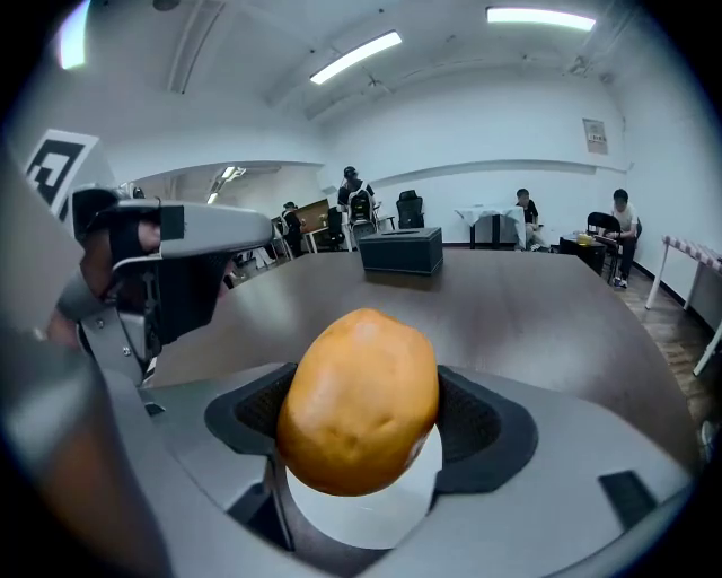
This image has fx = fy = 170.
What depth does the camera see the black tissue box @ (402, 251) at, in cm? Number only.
41.9
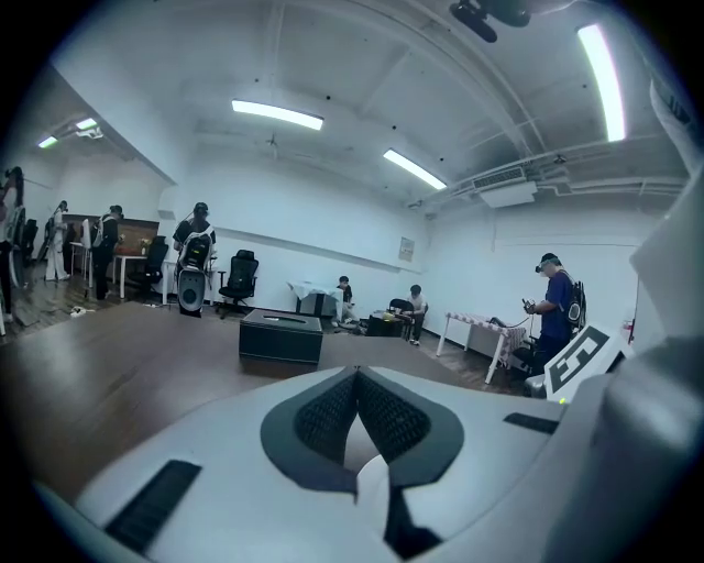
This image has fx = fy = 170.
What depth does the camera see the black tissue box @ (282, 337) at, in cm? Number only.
40.0
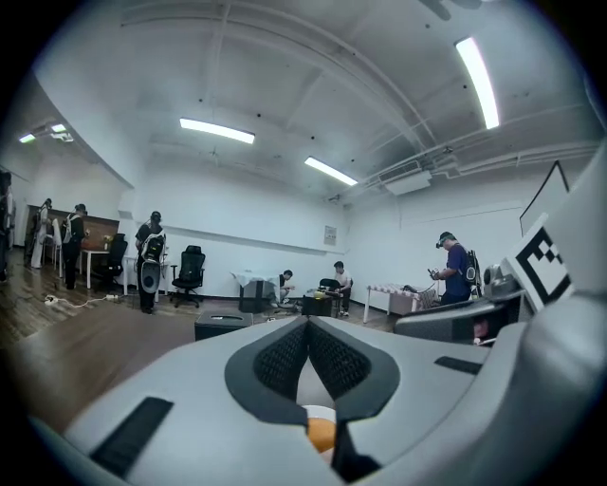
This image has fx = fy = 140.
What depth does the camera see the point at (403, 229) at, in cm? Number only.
323.1
